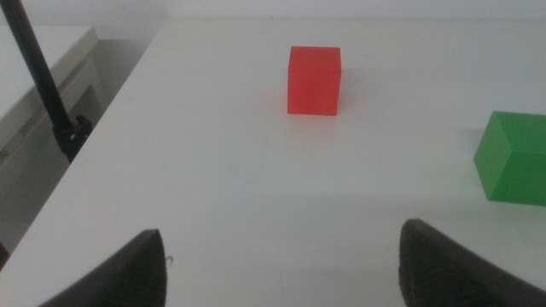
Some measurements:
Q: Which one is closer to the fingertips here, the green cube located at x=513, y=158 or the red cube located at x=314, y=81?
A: The green cube.
